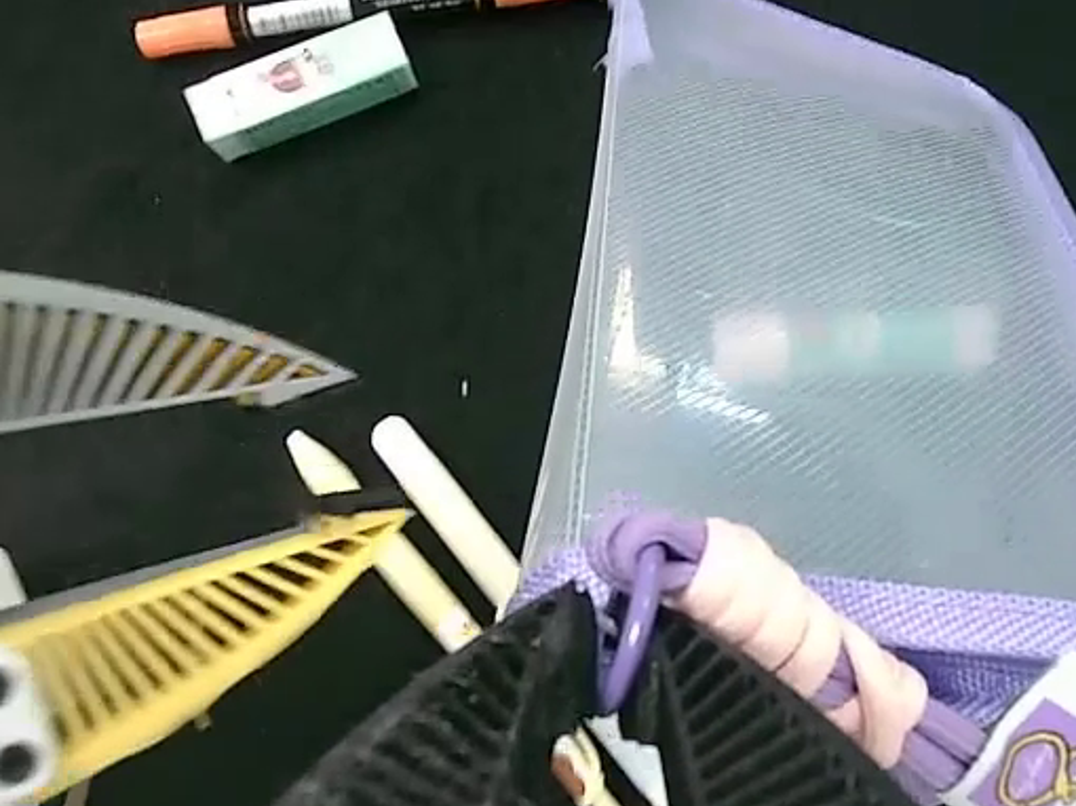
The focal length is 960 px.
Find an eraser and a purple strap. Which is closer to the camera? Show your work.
Eraser: at (349, 68), depth ≈ 27.0 cm
Purple strap: at (644, 553), depth ≈ 12.8 cm
Compare the depths: 12.8 < 27.0
Closer: purple strap
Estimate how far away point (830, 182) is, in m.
0.280
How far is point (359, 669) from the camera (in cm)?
27.7
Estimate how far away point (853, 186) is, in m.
0.281
